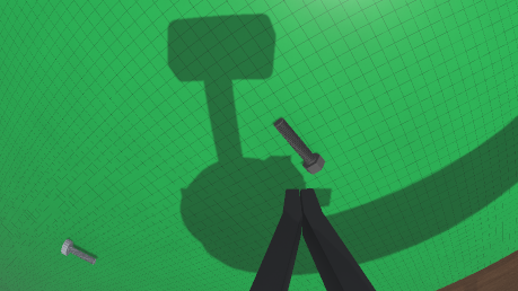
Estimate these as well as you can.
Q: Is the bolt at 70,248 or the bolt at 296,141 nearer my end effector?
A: the bolt at 296,141
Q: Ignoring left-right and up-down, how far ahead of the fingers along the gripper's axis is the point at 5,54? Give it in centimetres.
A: 6.0 centimeters
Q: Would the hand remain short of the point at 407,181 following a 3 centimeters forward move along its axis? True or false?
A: true
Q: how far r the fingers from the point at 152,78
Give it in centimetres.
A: 11.9 centimeters
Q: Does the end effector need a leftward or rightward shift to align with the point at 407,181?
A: right
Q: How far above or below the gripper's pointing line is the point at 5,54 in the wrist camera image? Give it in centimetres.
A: 8.9 centimeters up
